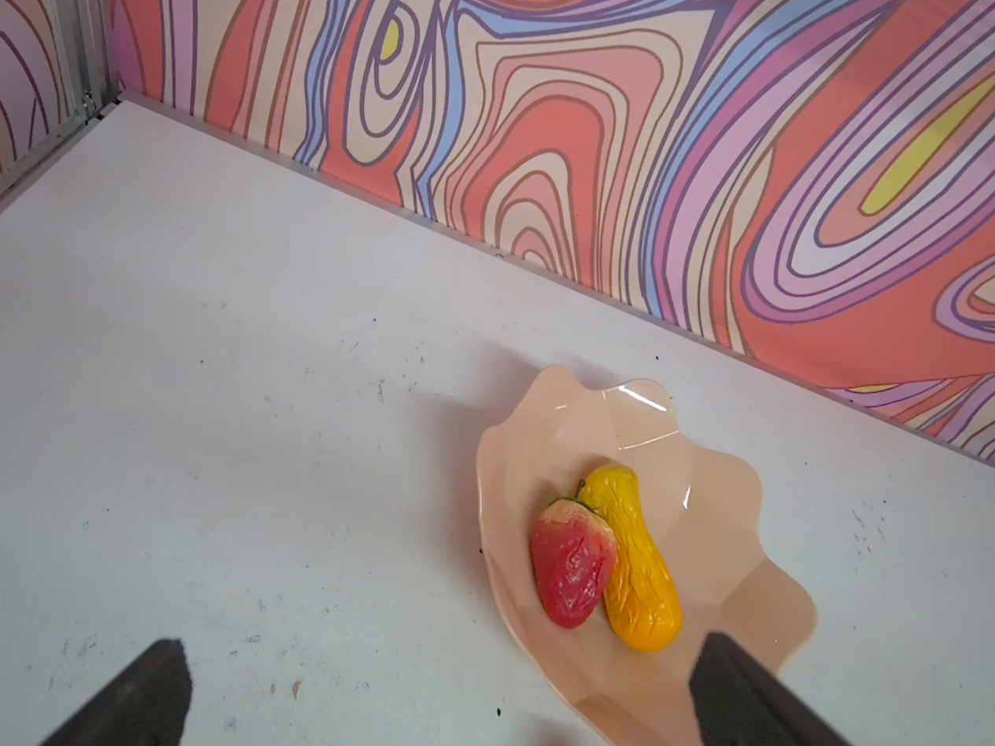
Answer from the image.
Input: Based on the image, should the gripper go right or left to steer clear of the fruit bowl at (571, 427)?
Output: left
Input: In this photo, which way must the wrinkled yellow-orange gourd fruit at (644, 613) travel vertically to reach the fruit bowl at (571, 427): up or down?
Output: up
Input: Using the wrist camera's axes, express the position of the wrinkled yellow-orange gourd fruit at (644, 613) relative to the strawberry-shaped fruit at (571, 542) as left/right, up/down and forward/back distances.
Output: 0.048 meters right, 0.044 meters down, 0.001 meters forward
